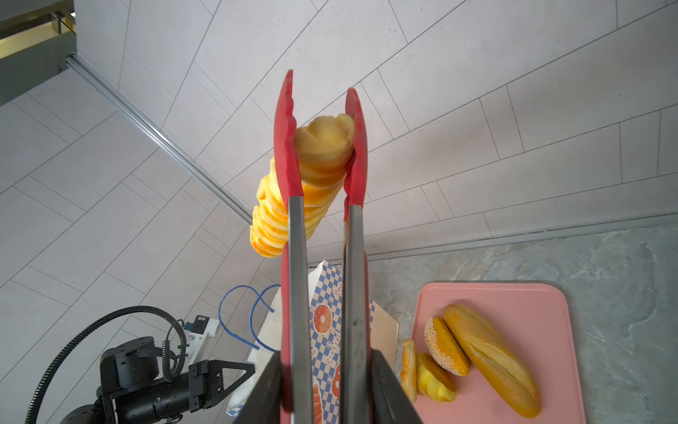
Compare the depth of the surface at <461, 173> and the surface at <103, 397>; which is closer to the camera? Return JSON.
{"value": "surface at <103, 397>"}
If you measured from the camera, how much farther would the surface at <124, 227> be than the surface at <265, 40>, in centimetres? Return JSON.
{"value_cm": 24.0}
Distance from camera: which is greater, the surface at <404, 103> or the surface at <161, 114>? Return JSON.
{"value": "surface at <161, 114>"}
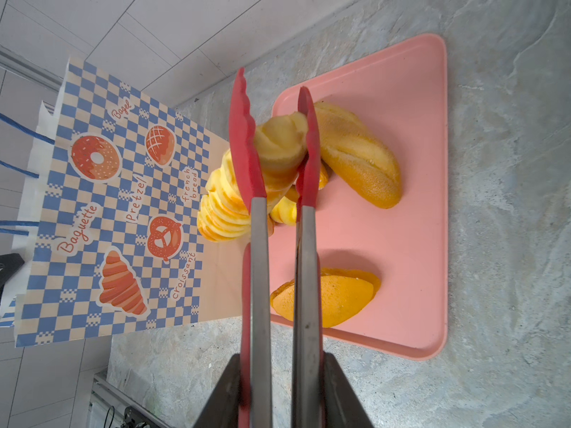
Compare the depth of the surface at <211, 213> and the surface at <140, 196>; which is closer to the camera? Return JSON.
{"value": "surface at <211, 213>"}
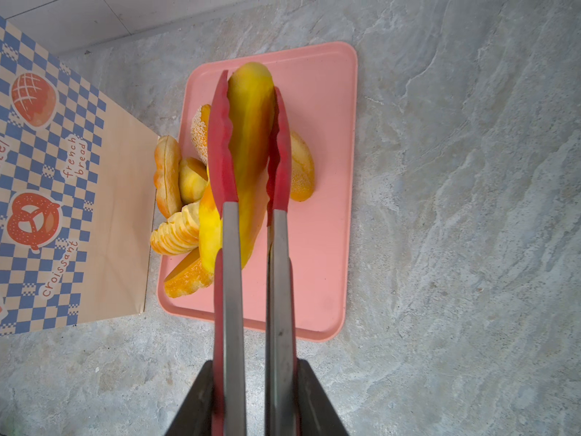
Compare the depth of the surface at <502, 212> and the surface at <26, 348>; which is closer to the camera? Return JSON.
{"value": "surface at <502, 212>"}
